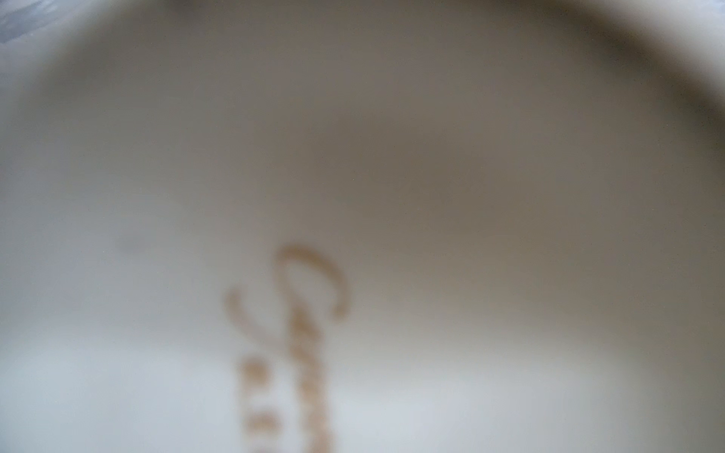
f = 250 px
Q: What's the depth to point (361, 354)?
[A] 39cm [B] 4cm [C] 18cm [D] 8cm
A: D
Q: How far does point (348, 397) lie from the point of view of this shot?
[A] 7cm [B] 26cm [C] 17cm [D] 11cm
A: A
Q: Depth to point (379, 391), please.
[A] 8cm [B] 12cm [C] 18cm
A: A
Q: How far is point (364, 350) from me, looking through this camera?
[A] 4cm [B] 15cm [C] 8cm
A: C
